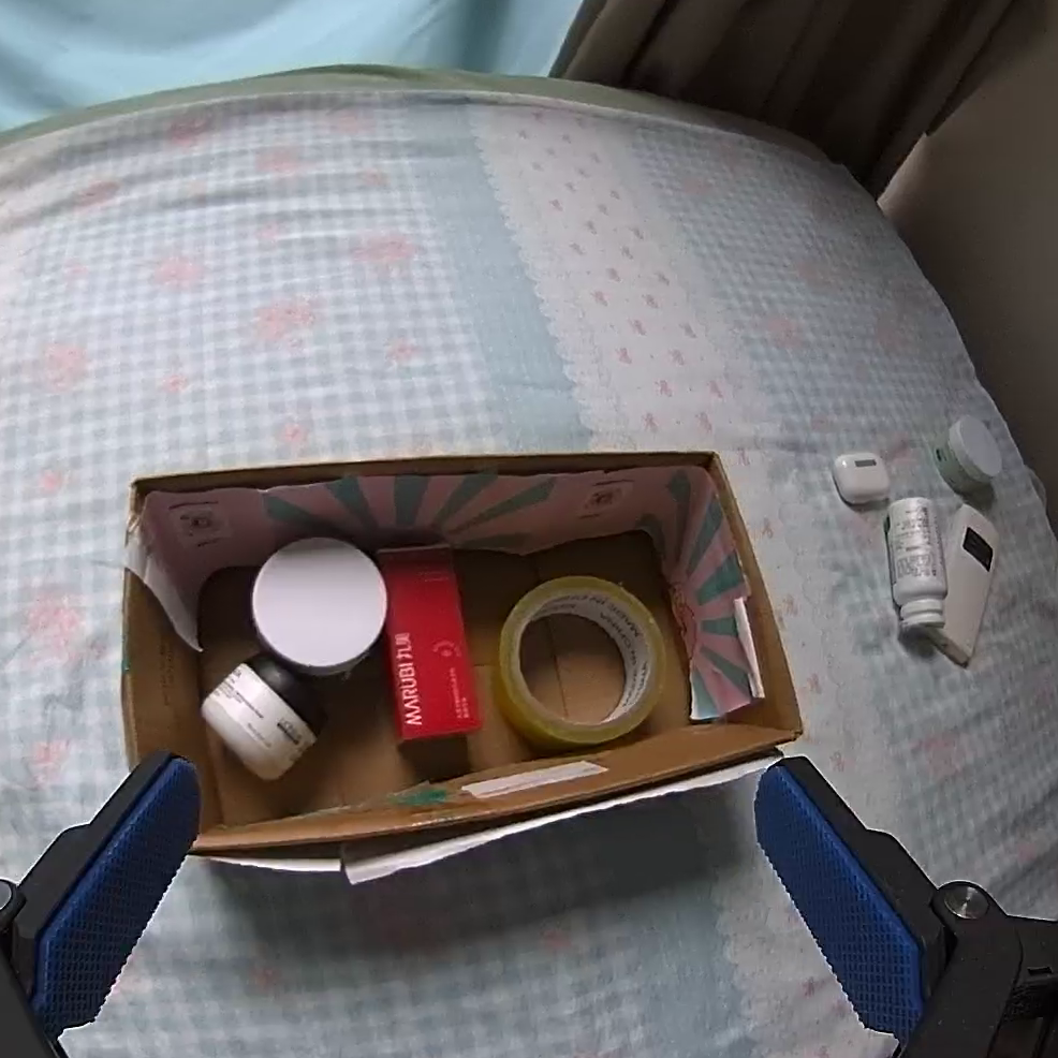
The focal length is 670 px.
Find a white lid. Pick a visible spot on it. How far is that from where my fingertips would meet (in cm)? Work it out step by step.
Where the fingertips would meet: pixel (480, 751), depth ≈ 13.1 cm
White lid: pixel (317, 589), depth ≈ 34.4 cm
Ahead = object depth - fingertip depth = 34.4 - 13.1 = 21.3 cm
Right of the fingertips ≈ -8.7 cm
Down from the fingertips ≈ -2.9 cm
Distance = sqrt(ahead^2 + right^2 + down^2) = sqrt(21.3^2 + (-8.7)^2 + (-2.9)^2) = 23.2 cm
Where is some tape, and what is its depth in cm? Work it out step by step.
Location: (590, 599)
Opposite edges: (582, 576), (582, 746)
Span in pixels = 746 - 576 = 170 px
Physical span ≈ 9.9 cm
Distance = focal length * physical span / span in pixels = 670 * 9.9 / 170 = 39.0 cm
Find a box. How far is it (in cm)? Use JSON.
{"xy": [561, 507], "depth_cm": 38.7}
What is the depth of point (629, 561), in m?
0.441
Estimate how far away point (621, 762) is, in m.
0.332
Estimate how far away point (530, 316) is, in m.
0.505
